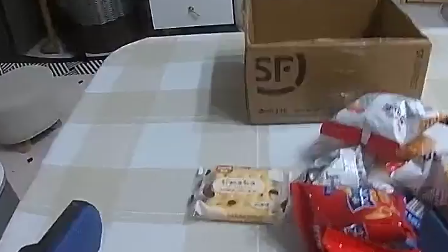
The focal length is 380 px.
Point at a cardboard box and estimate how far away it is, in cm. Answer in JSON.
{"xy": [317, 48], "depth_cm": 43.9}
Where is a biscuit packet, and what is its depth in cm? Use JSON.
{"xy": [227, 192], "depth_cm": 37.5}
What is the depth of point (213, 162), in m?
0.431
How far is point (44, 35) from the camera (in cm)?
191.2
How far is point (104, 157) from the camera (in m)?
0.442
